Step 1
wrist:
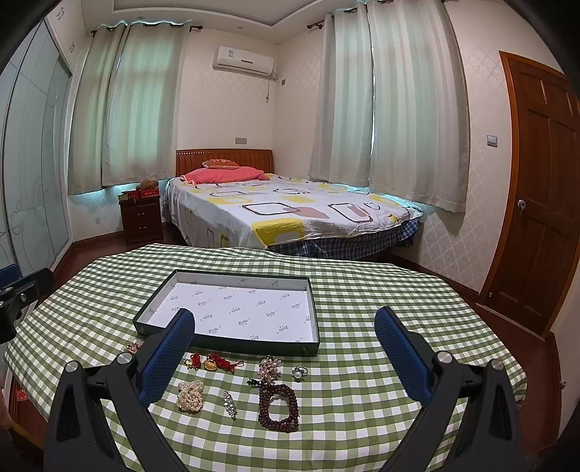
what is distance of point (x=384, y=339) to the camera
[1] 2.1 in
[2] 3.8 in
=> 2
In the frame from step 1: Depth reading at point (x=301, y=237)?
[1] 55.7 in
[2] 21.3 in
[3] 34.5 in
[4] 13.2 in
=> 3
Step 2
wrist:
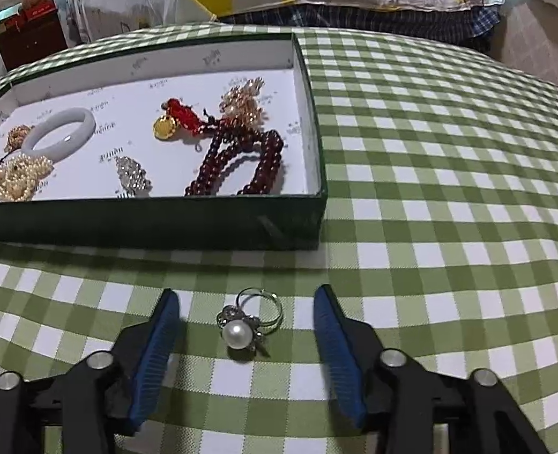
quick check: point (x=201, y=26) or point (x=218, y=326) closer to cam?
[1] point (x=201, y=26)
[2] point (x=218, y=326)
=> 2
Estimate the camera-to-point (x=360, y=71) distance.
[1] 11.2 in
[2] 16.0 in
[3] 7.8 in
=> 1
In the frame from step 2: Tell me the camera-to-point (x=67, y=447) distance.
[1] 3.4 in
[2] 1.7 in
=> 2
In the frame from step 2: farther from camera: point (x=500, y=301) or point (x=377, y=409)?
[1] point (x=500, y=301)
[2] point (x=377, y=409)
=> 1
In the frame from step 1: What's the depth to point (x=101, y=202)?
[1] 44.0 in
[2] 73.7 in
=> 2
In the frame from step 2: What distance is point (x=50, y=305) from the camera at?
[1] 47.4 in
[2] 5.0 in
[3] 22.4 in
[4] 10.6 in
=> 2
